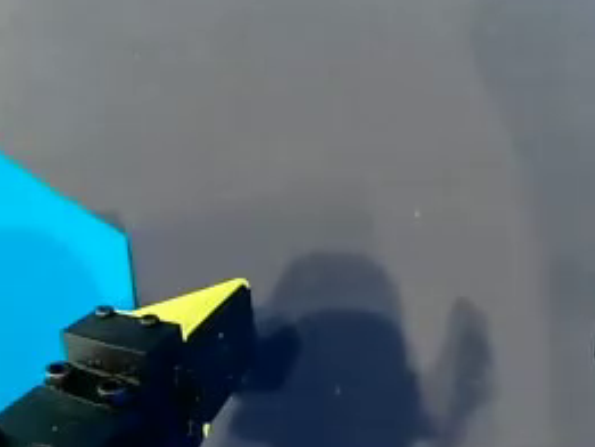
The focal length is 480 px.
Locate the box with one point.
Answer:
(3, 236)

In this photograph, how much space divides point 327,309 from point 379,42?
17.1 centimetres

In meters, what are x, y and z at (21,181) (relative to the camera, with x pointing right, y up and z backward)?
(-0.115, 0.009, -0.176)

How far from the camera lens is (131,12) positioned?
0.319m

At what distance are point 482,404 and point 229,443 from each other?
0.136 metres

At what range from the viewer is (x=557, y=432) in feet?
0.743

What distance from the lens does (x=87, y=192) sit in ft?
0.943

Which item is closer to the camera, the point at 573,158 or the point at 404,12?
the point at 573,158

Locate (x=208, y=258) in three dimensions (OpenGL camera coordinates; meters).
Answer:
(-0.051, -0.021, -0.271)

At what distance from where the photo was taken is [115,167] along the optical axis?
0.290 metres

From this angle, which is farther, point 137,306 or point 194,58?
point 194,58

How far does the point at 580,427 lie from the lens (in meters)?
0.225

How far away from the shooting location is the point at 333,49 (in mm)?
295

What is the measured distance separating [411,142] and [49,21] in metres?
0.295

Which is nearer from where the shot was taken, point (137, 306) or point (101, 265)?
point (101, 265)

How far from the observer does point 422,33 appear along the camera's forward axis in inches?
11.49

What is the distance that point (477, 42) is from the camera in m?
0.287

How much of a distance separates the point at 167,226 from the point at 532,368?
21.8cm
